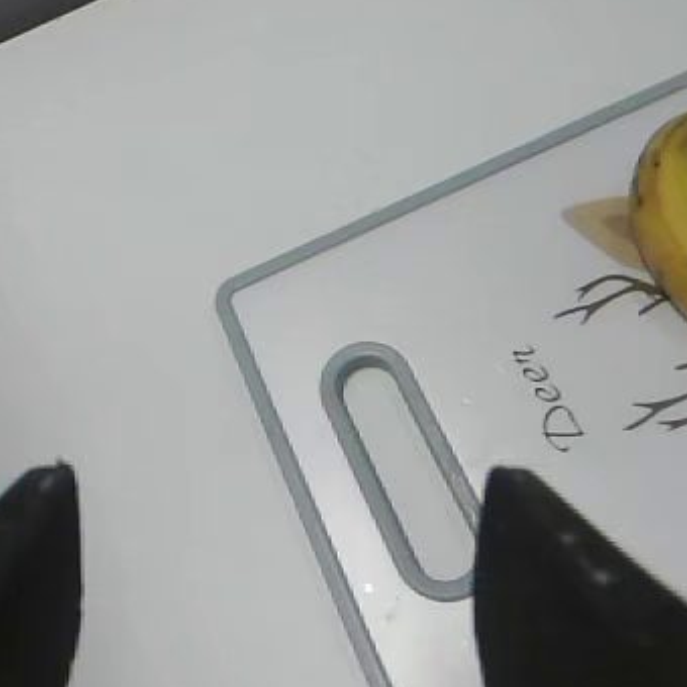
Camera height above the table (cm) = 40.6
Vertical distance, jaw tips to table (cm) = 28.7
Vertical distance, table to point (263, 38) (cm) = 0.0
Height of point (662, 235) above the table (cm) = 3.1
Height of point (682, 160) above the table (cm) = 3.2
